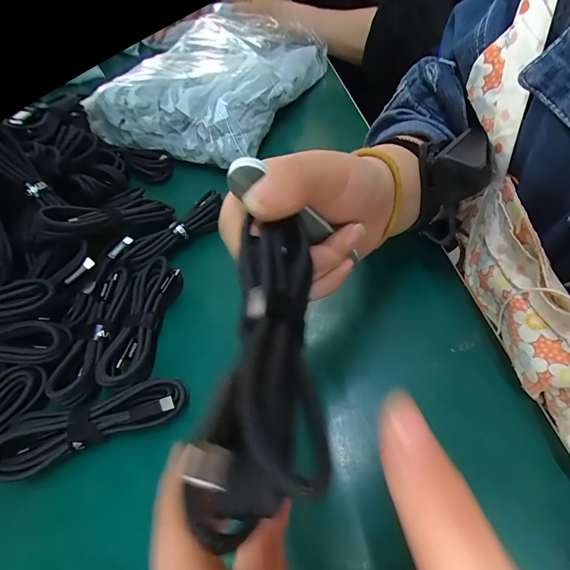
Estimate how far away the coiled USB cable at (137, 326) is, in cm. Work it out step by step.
Endpoints: (166, 259), (110, 390)
Physical size ≈ 11.1 cm
Apparent size = √((166 - 110)² + (390 - 259)²) = 142 px
Focal length ≈ 340 px
Distance = focal length × physical size / apparent size = 340 × 11.1 / 142 = 26.6 cm
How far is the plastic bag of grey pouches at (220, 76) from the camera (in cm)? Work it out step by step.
Endpoints: (115, 145), (271, 18)
Physical size ≈ 27.8 cm
Apparent size = √((271 - 115)² + (145 - 18)²) = 201 px
Distance = focal length × physical size / apparent size = 340 × 27.8 / 201 = 47.0 cm
